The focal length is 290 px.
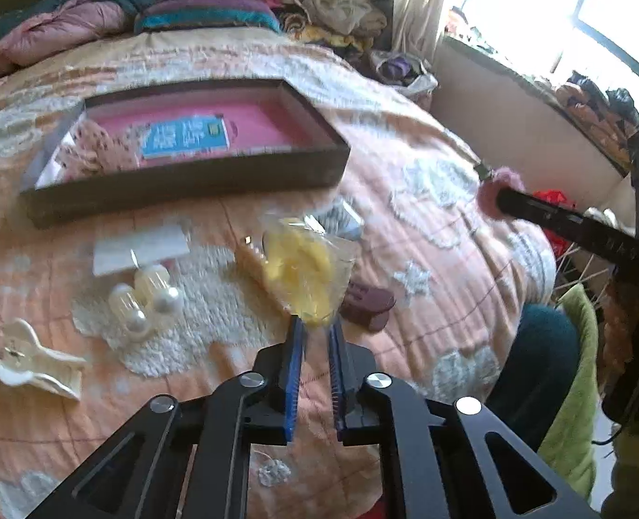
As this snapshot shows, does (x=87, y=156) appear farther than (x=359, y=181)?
No

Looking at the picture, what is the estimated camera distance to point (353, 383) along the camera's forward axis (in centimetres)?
7.8

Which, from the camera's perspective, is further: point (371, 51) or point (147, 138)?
point (371, 51)

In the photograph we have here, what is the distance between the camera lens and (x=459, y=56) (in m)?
1.299

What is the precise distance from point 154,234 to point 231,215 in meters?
0.065

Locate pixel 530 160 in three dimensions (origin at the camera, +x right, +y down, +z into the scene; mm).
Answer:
(1165, -535, 1221)

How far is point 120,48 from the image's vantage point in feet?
1.846

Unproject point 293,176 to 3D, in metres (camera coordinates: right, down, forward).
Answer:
(-0.023, -0.072, 0.245)

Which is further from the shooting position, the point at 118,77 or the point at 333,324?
the point at 118,77

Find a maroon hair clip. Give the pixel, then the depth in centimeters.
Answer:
(367, 301), 19.5 centimeters

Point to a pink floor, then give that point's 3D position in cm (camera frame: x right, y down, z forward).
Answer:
[271, 124], at (-5.9, -16.6, 32.7)

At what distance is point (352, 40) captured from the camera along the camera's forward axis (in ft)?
4.640

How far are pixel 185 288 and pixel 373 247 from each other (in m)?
0.152

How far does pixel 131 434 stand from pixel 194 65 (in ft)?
2.132

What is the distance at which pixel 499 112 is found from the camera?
126.6 cm

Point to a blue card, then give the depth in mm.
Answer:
[184, 136], 272 mm

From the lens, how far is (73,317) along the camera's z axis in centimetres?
13.7

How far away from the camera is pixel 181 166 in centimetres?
19.1

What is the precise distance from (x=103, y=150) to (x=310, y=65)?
550mm

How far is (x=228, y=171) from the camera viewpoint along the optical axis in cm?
21.3

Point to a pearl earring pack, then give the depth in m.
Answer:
(144, 300), 0.143 m
